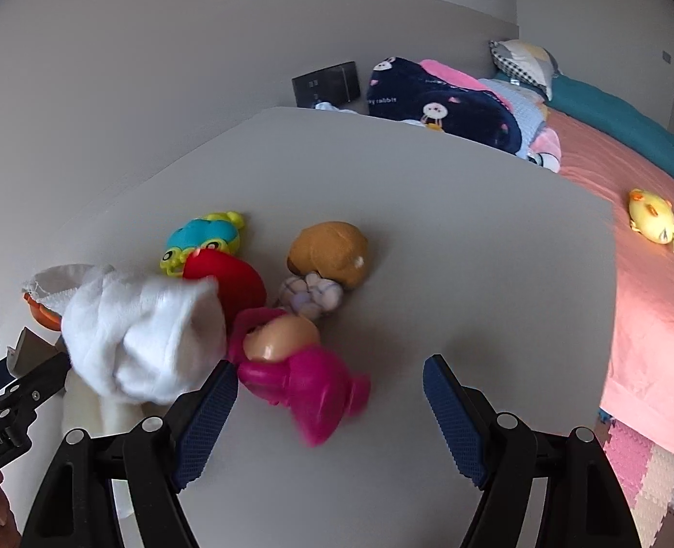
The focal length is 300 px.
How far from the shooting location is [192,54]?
0.930ft

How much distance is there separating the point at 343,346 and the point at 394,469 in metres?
0.07

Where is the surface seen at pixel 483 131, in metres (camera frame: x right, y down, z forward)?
(0.235, -0.229, 0.396)

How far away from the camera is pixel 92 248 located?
24.6cm

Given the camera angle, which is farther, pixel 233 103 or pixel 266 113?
pixel 266 113

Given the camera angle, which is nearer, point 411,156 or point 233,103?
point 411,156

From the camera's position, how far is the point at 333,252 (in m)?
0.15

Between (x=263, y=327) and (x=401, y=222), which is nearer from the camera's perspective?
(x=263, y=327)

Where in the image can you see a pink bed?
(659, 299)

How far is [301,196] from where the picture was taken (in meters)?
0.24

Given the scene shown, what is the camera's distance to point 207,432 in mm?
79

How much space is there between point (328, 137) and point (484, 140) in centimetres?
26.4

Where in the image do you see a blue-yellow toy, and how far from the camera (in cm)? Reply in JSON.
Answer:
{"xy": [204, 236], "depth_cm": 17.5}

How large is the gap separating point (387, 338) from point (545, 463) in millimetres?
98

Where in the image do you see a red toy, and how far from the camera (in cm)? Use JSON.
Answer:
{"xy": [228, 280], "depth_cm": 13.4}

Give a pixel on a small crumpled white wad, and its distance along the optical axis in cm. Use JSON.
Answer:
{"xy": [313, 294], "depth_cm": 15.0}

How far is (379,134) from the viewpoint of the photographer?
0.30 metres

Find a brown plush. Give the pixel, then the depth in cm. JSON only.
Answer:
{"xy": [330, 251], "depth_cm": 15.3}

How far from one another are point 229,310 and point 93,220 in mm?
318

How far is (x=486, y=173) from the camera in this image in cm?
23.3

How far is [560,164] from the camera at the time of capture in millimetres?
675

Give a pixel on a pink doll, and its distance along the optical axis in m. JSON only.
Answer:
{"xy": [301, 372], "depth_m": 0.105}

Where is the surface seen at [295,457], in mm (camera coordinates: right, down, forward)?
(-18, 80, 111)
